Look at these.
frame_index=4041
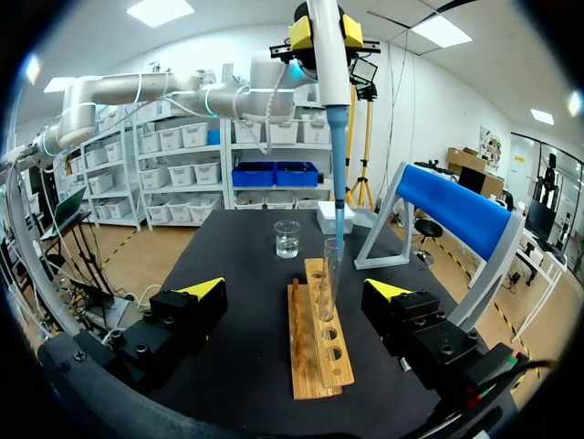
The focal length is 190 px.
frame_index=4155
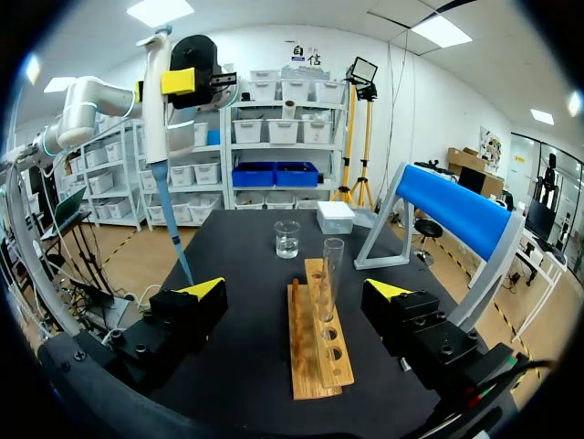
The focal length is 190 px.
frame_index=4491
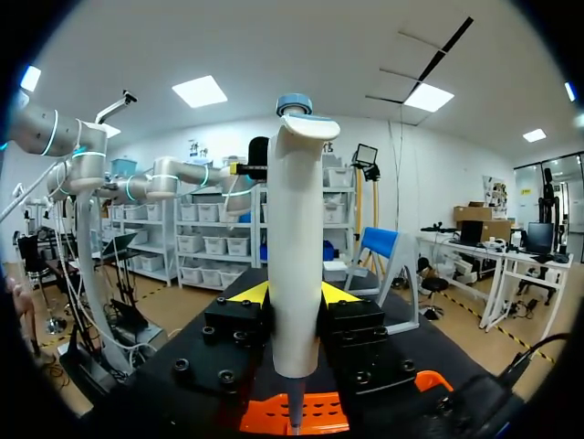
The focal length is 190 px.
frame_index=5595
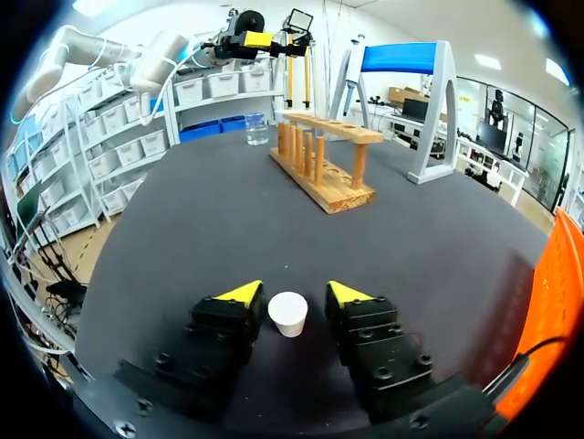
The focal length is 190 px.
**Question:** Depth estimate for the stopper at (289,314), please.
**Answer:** 0.09 meters

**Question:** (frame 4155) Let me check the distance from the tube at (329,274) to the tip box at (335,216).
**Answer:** 0.40 meters

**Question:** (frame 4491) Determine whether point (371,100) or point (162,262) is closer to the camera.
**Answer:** point (371,100)

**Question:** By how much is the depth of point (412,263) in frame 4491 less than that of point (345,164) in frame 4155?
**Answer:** 1.38 meters

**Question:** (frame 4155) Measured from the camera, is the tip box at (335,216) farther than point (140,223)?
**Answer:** no

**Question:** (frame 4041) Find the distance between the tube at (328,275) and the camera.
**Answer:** 0.20 meters

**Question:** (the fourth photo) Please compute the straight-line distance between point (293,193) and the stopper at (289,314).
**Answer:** 0.18 meters

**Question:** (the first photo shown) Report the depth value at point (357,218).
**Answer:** 0.64 meters

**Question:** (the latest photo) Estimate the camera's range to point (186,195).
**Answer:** 0.26 meters

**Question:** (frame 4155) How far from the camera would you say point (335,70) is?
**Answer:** 1.89 meters

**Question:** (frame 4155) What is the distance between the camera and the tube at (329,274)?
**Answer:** 0.20 meters

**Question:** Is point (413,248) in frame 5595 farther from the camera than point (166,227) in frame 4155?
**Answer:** no

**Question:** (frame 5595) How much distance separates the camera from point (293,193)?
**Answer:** 0.25 meters

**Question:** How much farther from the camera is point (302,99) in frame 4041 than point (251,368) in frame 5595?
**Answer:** 1.55 meters

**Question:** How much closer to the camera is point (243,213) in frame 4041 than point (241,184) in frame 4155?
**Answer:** 1.07 meters

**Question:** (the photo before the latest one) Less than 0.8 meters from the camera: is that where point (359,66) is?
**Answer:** no

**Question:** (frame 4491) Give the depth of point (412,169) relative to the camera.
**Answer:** 2.68 meters

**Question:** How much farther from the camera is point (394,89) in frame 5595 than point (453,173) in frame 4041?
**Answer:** 0.71 meters

